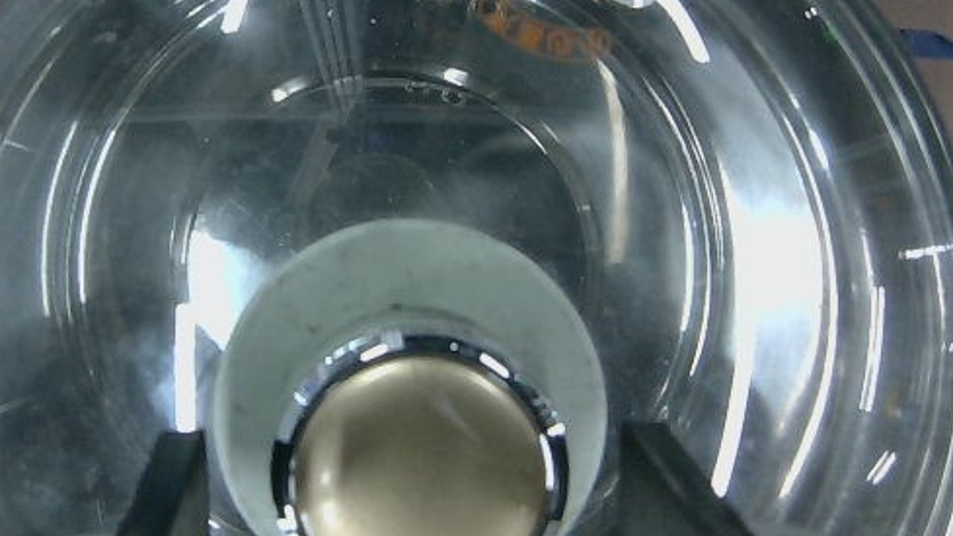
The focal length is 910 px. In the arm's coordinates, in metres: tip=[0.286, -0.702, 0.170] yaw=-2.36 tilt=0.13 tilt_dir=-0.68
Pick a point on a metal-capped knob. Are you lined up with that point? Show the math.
Metal-capped knob: at (421, 470)
Where the gripper would land: (409, 462)
Error right in the picture: about 0.001 m
Error up in the picture: about 0.009 m
Picture right, in the arm's axes = (cos(yaw), sin(yaw)) = (cos(-2.36), sin(-2.36)) = (-0.710, -0.704)
Picture up, in the arm's axes = (-sin(yaw), cos(yaw)) = (0.704, -0.710)
Move = error right * picture right + error up * picture up = 0.001 * (-0.710, -0.704) + 0.009 * (0.704, -0.710) = (0.006, -0.007) m
Goal = tip + move = (0.286, -0.702) + (0.006, -0.007) = (0.292, -0.709) m
Distance to move = sqrt(0.006^2 + (-0.007)^2) = 0.009 m
Lined up (within 0.02 m)? 0.009 < 0.02, so yes
